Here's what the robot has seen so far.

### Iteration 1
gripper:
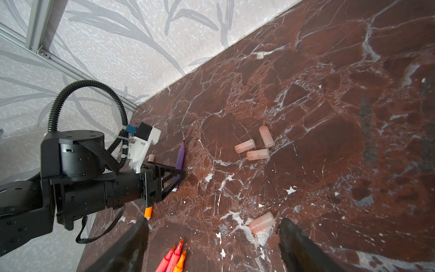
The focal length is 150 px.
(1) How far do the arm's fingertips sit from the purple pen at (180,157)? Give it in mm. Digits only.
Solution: 303

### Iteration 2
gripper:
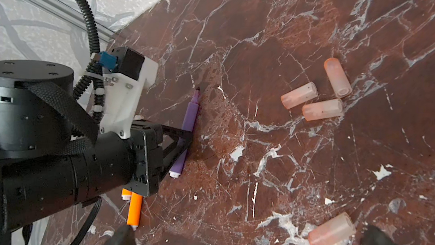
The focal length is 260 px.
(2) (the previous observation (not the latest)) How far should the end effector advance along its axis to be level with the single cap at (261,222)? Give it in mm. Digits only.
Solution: 81
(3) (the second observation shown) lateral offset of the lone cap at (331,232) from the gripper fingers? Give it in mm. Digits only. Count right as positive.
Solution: 70
